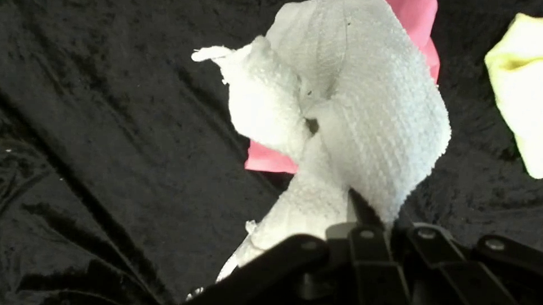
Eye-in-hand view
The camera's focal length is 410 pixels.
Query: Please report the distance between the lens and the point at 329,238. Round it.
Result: 0.13m
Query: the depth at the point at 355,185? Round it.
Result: 0.16m
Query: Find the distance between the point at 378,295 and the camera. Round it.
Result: 0.09m
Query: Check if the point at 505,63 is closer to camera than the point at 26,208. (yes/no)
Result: yes
